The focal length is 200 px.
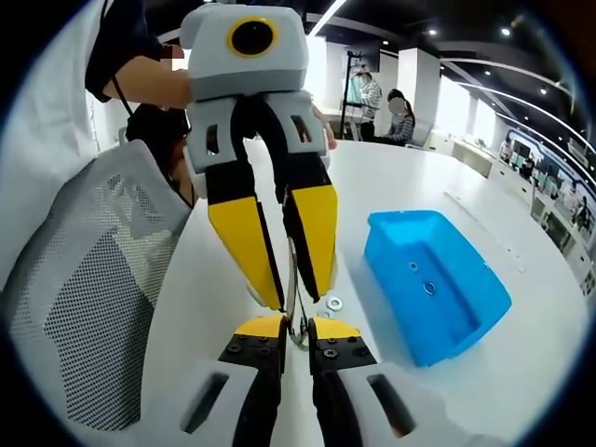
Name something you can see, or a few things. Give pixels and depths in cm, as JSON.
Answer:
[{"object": "container", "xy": [438, 345], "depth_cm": 9.9}]

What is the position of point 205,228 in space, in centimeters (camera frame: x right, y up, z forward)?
(-13.6, 0.0, 26.4)

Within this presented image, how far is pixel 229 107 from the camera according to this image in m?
0.100

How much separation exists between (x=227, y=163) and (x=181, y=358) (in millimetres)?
163

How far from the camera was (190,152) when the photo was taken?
0.283ft

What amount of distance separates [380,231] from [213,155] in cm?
16.4

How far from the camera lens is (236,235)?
76mm

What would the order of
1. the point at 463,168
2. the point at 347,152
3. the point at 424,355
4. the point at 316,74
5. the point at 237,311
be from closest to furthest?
the point at 424,355, the point at 237,311, the point at 347,152, the point at 463,168, the point at 316,74

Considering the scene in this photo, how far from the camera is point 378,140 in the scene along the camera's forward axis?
78.99 inches

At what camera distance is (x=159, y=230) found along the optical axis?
24.3cm

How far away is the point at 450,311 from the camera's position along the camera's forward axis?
6.15 inches

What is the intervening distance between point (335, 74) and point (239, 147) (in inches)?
170.92

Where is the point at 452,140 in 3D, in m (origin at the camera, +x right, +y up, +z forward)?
(2.305, 1.330, 2.068)

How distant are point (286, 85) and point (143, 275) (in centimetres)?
25.7

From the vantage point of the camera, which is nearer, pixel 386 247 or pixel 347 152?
pixel 386 247

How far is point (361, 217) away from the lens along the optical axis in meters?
0.298

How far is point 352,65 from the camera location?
1.405 meters

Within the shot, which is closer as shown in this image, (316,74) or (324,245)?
(324,245)
